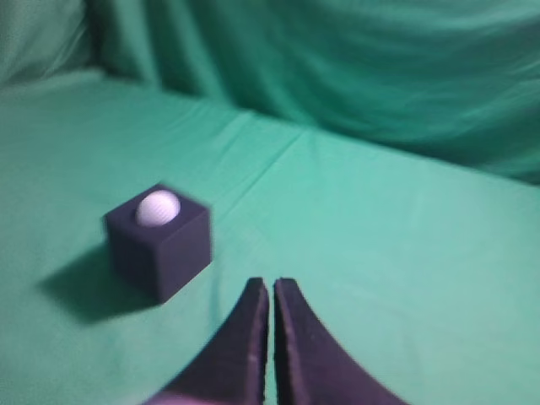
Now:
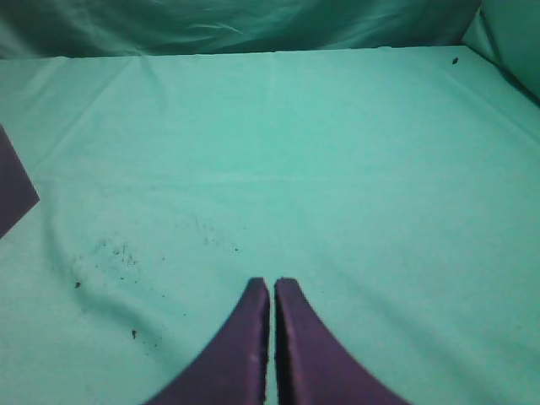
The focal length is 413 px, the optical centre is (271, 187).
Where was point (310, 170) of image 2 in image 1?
[434, 313]
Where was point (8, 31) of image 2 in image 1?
[214, 81]
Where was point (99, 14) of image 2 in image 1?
[288, 88]
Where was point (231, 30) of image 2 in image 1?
[396, 129]
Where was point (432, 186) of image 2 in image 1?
out of view
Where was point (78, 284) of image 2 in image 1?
hidden
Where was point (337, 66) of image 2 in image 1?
[490, 197]
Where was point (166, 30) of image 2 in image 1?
[338, 114]
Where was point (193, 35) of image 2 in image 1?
[360, 123]
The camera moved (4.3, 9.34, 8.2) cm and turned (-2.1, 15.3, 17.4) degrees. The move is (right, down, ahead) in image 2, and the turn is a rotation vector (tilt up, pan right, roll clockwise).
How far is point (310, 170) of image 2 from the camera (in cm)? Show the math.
Match in image 1: (434, 313)
Lens distortion: small
Without the rotation = (434, 313) rotated by (2.1, -15.3, -17.4) degrees = (342, 254)
Shift in y = 254 - 170 = 84 px
Pixels from centre = 254 - 187 = 67 px
Depth = (focal length * move down - pixels from centre * move ahead) / shift = (413 * 9.34 - 67 * 8.2) / 84 = (3857.42 - 549.4) / 84 = 3308.02 / 84 = 39.4 cm
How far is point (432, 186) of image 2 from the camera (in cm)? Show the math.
Match in image 1: out of view, so can't triangulate
Depth by eye: about 36.3 cm
